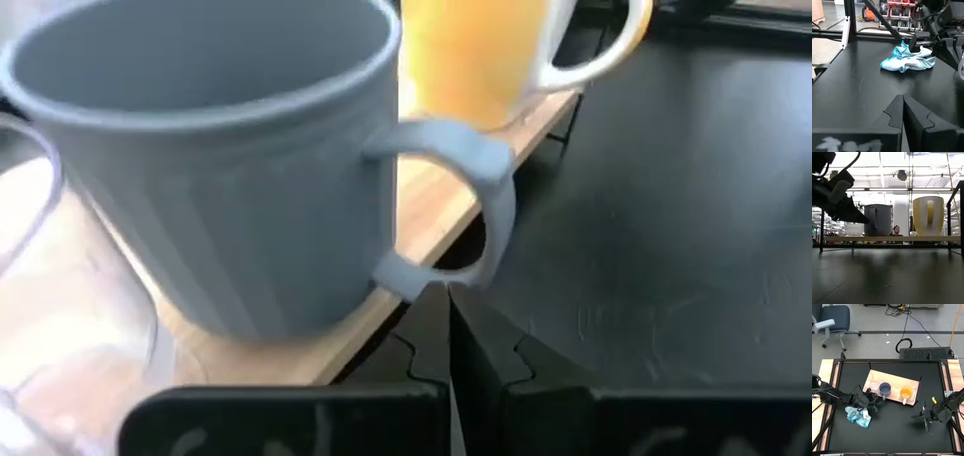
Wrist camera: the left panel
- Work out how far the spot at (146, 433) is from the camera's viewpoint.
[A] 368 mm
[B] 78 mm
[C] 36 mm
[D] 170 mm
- C
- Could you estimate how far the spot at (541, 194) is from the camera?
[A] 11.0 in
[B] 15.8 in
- A
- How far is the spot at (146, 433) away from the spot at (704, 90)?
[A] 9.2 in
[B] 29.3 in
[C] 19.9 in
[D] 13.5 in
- C
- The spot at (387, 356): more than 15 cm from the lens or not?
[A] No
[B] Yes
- A
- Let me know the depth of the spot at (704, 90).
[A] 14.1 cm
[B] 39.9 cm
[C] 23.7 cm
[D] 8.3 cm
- B
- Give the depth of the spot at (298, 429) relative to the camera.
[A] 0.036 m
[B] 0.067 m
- A
